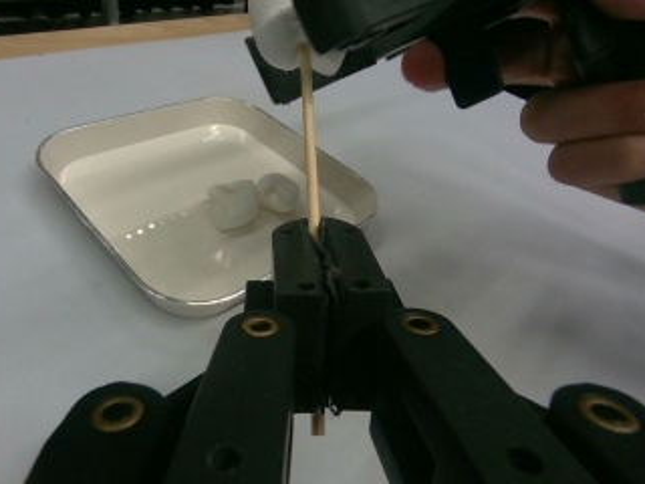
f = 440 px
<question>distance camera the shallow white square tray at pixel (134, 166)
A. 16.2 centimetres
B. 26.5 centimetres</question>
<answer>B</answer>
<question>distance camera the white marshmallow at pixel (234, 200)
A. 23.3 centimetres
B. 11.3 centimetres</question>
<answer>A</answer>
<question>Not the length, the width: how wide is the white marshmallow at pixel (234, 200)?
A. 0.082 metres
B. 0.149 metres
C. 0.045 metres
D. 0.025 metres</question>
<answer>D</answer>
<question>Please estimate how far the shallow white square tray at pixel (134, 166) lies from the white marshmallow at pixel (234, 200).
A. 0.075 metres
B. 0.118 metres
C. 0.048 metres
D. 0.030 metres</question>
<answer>A</answer>
